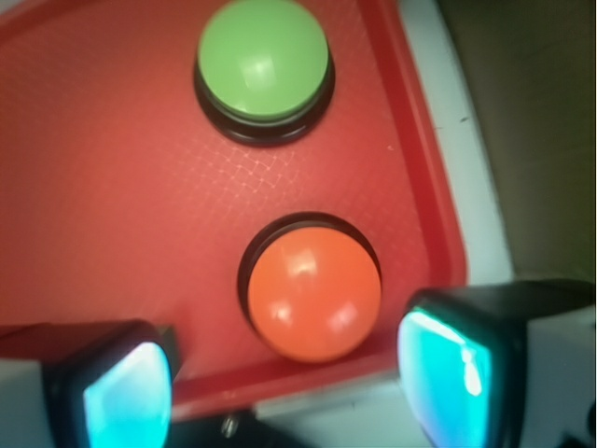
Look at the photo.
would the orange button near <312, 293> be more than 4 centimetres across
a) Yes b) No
a) Yes
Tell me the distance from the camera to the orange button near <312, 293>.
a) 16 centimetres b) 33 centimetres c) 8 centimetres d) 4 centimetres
a) 16 centimetres
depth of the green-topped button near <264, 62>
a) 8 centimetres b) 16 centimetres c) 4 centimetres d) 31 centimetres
b) 16 centimetres
